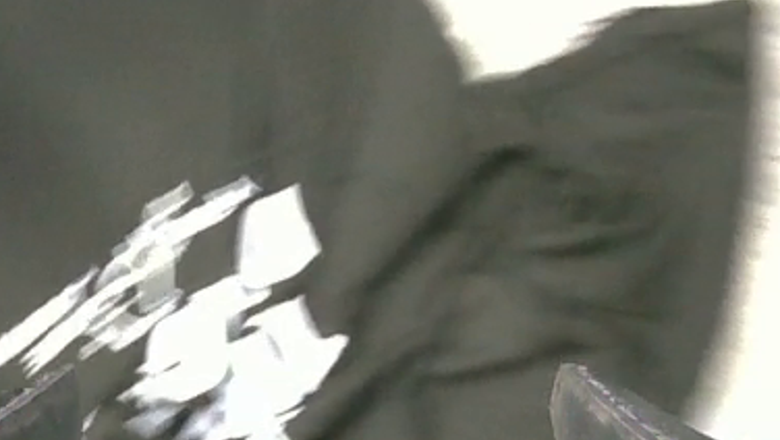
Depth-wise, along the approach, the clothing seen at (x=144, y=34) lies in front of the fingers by 33.3 centimetres.
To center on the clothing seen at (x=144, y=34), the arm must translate left.
